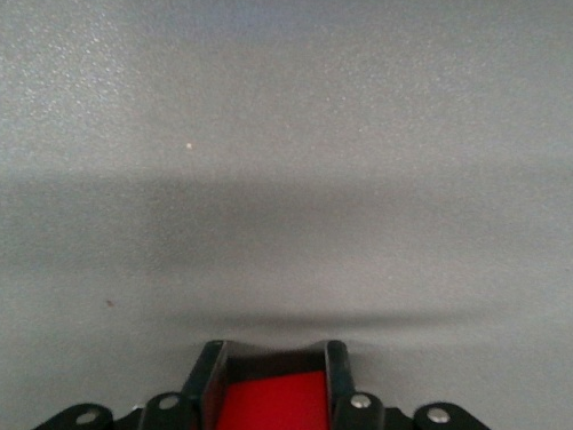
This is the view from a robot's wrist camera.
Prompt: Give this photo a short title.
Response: Gripper and Red Object

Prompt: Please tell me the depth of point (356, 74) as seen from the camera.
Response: Approximately 13.3 cm.

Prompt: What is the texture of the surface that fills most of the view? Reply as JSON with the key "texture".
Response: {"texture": "fine and speckled"}

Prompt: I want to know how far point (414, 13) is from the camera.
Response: Approximately 13.0 cm.

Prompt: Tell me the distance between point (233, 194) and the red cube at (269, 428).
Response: Approximately 7.1 cm.

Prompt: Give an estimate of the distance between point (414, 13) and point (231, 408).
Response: Approximately 13.3 cm.

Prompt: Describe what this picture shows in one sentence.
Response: A black gripper at the bottom edge has a bright red object between its jaws, against a plain grey surface with soft shadows.

